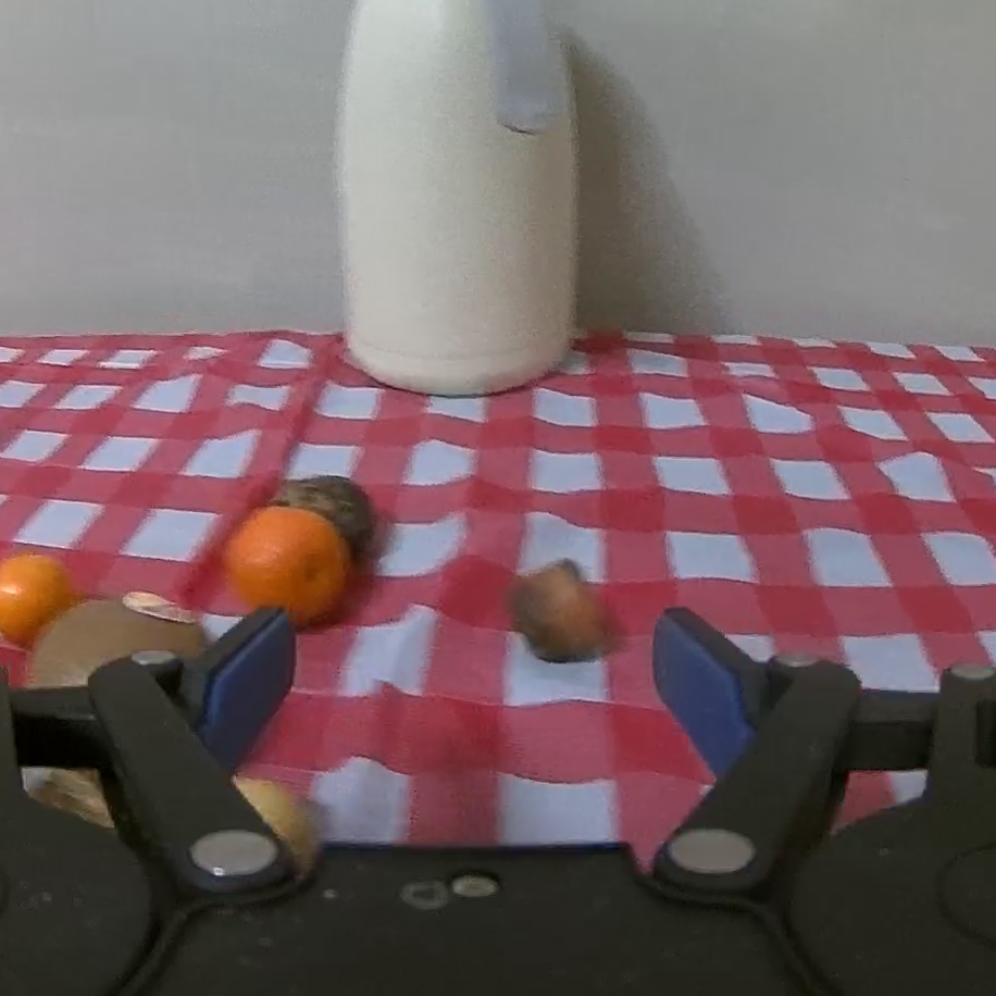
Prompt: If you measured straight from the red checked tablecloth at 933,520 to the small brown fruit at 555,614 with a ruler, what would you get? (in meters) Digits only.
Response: 0.191

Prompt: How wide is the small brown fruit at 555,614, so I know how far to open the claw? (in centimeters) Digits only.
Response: 2.7

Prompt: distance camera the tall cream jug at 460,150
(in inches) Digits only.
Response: 14.5

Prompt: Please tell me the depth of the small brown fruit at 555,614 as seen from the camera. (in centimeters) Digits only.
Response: 23.2

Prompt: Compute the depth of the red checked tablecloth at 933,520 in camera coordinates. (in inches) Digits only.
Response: 12.2

